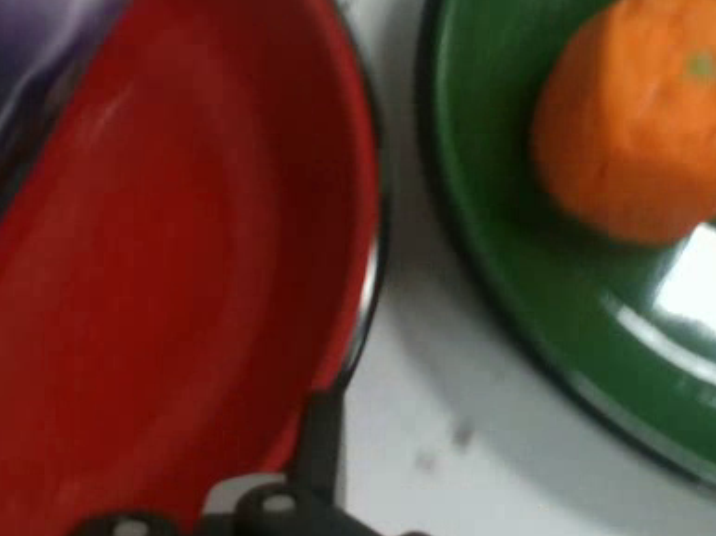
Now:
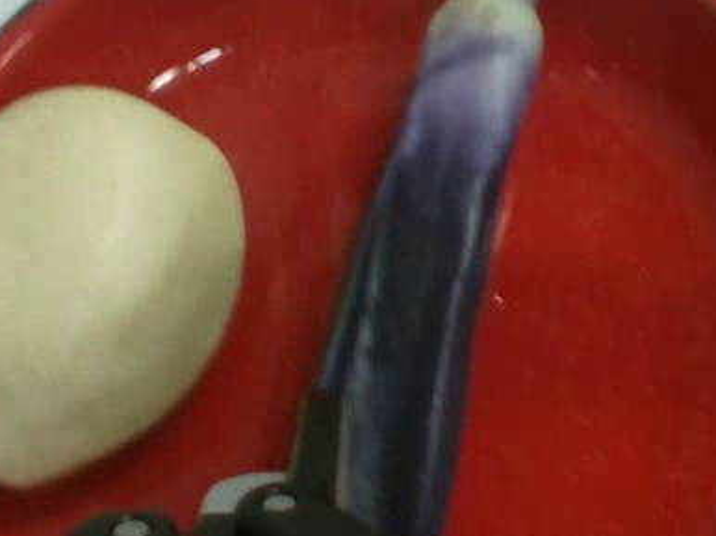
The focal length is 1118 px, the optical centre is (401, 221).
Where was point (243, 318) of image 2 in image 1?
out of view
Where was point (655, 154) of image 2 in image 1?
[225, 109]
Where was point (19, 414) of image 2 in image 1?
out of view
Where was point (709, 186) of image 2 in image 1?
[260, 149]
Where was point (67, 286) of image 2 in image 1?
out of view
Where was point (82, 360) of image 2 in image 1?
out of view
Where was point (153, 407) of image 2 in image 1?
out of view
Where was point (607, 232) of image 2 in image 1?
[158, 168]
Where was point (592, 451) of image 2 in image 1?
[72, 363]
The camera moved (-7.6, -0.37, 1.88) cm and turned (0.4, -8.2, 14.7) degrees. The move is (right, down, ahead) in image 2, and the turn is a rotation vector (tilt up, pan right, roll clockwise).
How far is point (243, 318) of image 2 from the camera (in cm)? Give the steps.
Match in image 1: out of view, so can't triangulate
Depth: about 29.2 cm
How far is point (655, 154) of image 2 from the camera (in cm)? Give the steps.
Match in image 1: (225, 109)
Lens distortion: small
Corrected for the turn = (225, 109) rotated by (-0.4, 8.2, -14.7) degrees = (364, 146)
Parallax in x = 364 - 655 = -291 px
Pixels from centre = 364 - 401 = -37 px
Depth = (focal length * move right - pixels from centre * move ahead) / parallax = (1118 * (-7.6) - (-37) * 1.88) / (-291) = (-8496.8 - (-69.56)) / (-291) = -8427.24 / (-291) = 29.0 cm
